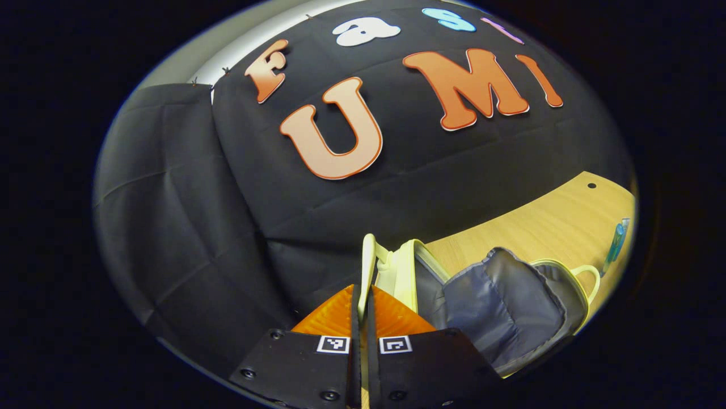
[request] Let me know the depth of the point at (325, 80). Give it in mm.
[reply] 475
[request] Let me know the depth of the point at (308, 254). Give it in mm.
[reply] 746
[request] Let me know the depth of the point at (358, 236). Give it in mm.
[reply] 698
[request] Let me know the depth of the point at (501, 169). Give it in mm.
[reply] 514
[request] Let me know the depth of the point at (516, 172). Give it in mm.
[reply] 505
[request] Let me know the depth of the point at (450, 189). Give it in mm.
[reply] 578
